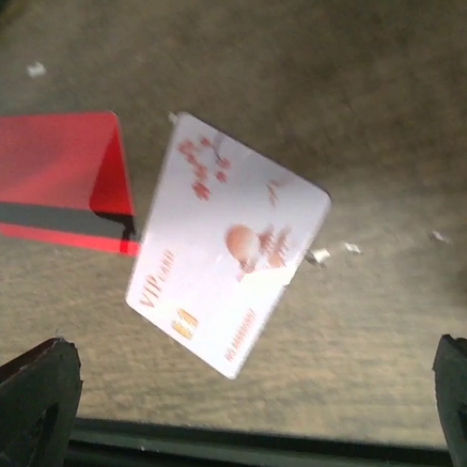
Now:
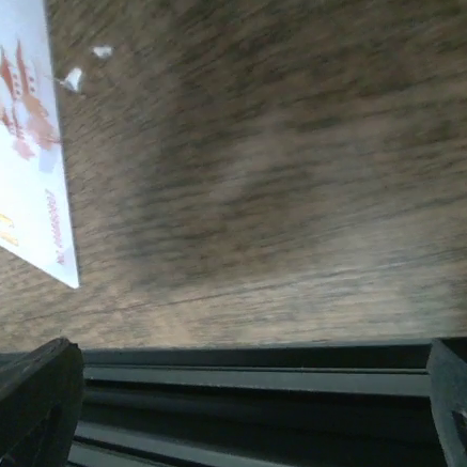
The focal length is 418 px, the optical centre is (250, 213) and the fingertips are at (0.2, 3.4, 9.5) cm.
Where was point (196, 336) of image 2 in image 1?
[332, 429]
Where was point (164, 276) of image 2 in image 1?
[325, 382]
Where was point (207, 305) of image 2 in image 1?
[353, 407]
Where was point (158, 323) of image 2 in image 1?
[299, 414]
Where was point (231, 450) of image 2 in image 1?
out of view
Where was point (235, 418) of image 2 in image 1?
out of view
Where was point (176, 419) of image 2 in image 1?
out of view
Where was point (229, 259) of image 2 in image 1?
[391, 380]
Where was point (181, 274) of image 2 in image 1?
[341, 383]
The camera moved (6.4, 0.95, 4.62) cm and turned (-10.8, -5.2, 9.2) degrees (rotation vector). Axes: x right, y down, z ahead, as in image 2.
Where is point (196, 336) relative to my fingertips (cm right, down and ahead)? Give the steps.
Match in image 1: (332, 429)
Lens distortion: small
Without the rotation = (332, 429) rotated by (10.8, 5.2, -9.2) degrees = (391, 324)
Disparity in x = 391 - 196 = 195 px
Pixels from centre = 391 - 250 = 141 px
Depth = (focal length · move right - pixels from centre · move ahead) / disparity = (418 · 6.4 - 141 · 4.62) / 195 = (2675.2 - 651.42) / 195 = 2023.78 / 195 = 10.4 cm
Right of the camera = (x - centre x) · depth / focal length = (196 - 250) · 10.4 / 418 = -1.3 cm
Down from the camera = (y - centre y) · depth / focal length = (336 - 213) · 10.4 / 418 = 3.1 cm
From the fingertips = (right, down, depth) - fingertips = (-1.3, 3.1, 10.4) - (0.2, 3.4, 9.5) = (-1.5, -0.3, 0.9) cm
Between the fingers? maybe
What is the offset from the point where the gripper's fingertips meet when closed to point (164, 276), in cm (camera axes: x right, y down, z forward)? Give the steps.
Match in image 1: (325, 382)
Lens distortion: small
Without the rotation = (325, 382) rotated by (10.8, 5.2, -9.2) degrees = (379, 282)
Disparity in x = 379 - 164 = 215 px
Pixels from centre = 379 - 250 = 129 px
Depth = (focal length · move right - pixels from centre · move ahead) / disparity = (418 · 6.4 - 129 · 4.62) / 215 = (2675.2 - 595.98) / 215 = 2079.22 / 215 = 9.7 cm
Right of the camera = (x - centre x) · depth / focal length = (164 - 250) · 9.7 / 418 = -2.0 cm
Down from the camera = (y - centre y) · depth / focal length = (276 - 213) · 9.7 / 418 = 1.5 cm
From the fingertips = (right, down, depth) - fingertips = (-2.0, 1.5, 9.7) - (0.2, 3.4, 9.5) = (-2.2, -1.9, 0.2) cm
Between the fingers? maybe
